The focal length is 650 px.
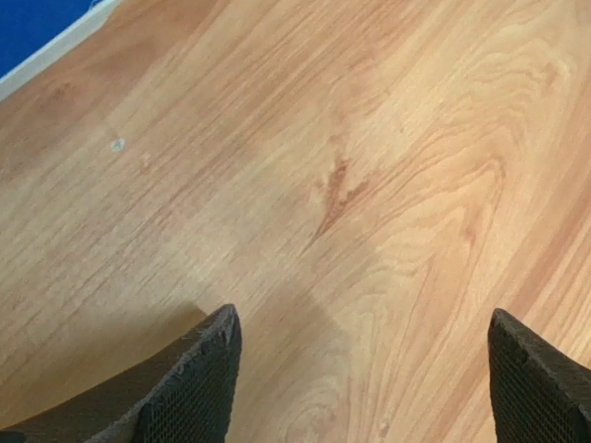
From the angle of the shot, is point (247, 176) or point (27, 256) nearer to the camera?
point (27, 256)

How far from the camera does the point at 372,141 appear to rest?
0.620 ft

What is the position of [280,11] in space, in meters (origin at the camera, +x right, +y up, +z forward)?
(-0.003, 0.056, 0.176)

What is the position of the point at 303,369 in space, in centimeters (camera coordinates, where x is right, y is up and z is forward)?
(0.3, -3.9, 17.1)

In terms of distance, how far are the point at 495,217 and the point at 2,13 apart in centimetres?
15.6

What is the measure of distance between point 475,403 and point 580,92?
0.423 ft

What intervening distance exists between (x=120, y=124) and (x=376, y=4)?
8.8 cm

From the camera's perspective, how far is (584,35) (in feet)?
0.814

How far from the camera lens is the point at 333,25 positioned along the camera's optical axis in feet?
0.607

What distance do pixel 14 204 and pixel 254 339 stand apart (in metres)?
0.063

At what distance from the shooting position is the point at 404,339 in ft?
0.619

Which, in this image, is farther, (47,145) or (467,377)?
(467,377)

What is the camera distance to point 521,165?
0.223m

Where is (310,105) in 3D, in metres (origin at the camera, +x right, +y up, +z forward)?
(0.005, 0.032, 0.179)

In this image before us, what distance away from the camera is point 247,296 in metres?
0.164

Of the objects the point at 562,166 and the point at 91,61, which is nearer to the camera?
the point at 91,61

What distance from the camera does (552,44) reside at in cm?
23.7

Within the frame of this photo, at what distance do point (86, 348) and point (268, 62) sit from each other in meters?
0.084

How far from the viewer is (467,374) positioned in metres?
0.201

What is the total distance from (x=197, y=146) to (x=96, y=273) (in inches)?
1.51

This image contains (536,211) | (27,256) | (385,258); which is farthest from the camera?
(536,211)

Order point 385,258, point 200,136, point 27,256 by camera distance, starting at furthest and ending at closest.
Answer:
point 385,258
point 200,136
point 27,256

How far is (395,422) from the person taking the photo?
18.5 cm
